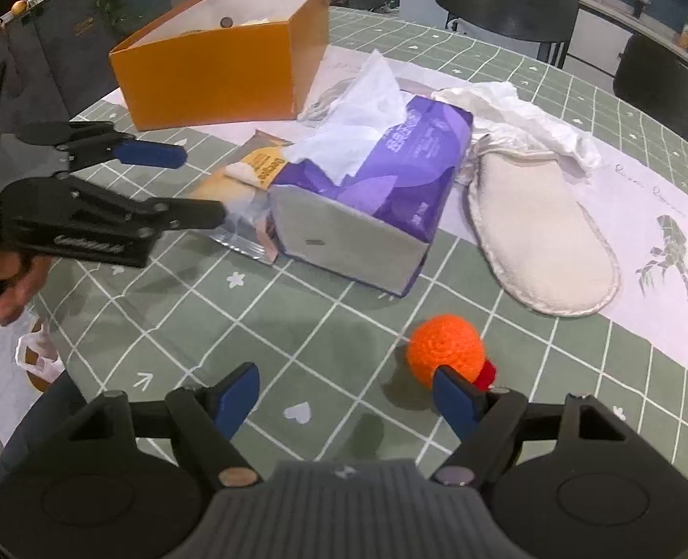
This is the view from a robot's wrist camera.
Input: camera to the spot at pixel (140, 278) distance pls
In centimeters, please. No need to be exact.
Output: The depth is 26 centimetres.
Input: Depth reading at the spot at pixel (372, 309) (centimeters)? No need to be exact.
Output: Maybe 24 centimetres.
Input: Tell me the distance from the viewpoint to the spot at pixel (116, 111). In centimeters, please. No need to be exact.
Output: Approximately 43 centimetres.
